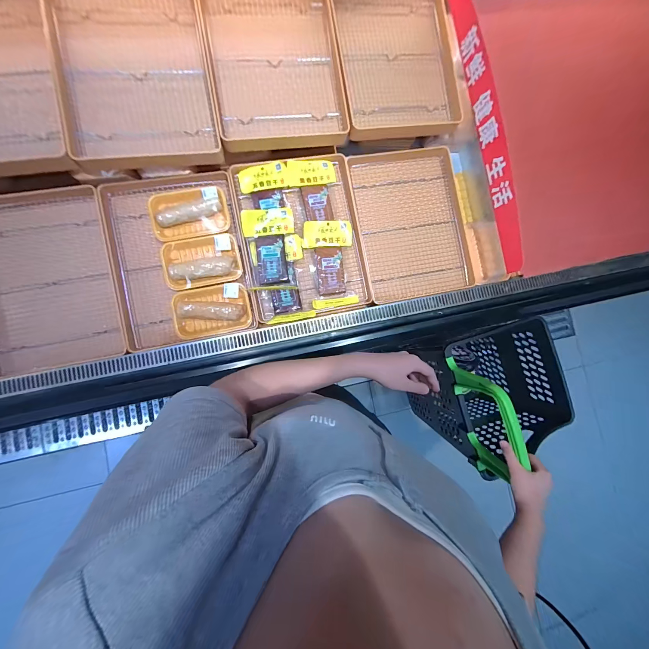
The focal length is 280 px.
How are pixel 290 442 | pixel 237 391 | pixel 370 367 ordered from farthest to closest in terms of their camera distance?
pixel 370 367 → pixel 237 391 → pixel 290 442

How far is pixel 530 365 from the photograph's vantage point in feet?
3.398

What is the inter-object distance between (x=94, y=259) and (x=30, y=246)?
0.414 ft

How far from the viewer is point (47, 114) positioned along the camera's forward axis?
584 mm

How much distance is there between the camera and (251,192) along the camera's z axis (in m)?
0.701

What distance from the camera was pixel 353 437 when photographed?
0.261m

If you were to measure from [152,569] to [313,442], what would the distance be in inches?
5.24

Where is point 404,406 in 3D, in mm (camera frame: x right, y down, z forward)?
(405, 412, 1398)

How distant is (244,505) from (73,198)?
83.9 centimetres

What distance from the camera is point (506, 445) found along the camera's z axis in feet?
1.802

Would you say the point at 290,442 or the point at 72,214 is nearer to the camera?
the point at 290,442

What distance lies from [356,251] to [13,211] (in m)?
0.815

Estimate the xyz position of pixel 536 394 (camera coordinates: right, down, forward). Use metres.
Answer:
(0.795, 0.263, 1.037)

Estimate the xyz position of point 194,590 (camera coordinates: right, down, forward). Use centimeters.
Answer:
(-6.0, 12.3, 12.8)

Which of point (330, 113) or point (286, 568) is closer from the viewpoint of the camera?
point (286, 568)

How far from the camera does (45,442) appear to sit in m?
1.155

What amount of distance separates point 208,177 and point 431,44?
0.676 m

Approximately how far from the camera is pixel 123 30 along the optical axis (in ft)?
2.004

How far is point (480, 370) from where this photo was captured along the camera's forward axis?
127.0 centimetres

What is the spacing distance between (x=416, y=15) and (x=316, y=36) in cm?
27.7

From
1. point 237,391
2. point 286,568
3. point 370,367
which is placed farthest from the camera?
point 370,367

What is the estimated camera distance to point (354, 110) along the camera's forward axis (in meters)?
0.685

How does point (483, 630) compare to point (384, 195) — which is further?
point (384, 195)
